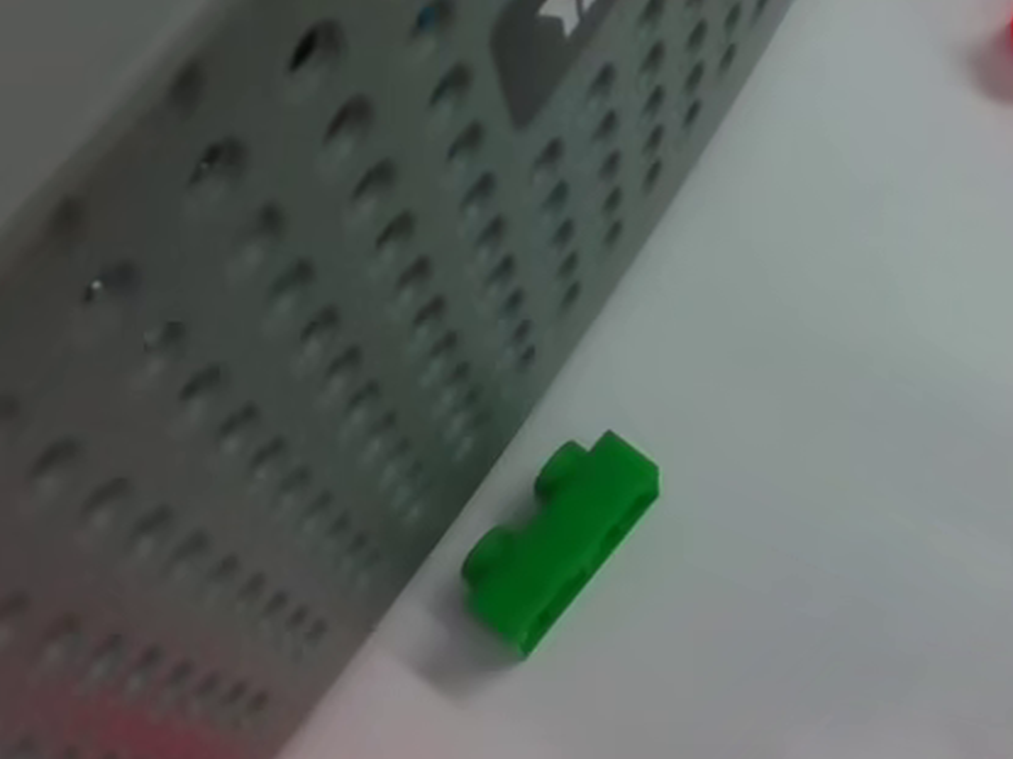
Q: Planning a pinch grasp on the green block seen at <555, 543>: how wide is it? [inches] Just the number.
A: 0.5
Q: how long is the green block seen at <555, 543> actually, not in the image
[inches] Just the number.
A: 1.2
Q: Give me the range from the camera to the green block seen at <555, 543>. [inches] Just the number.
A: 8.1
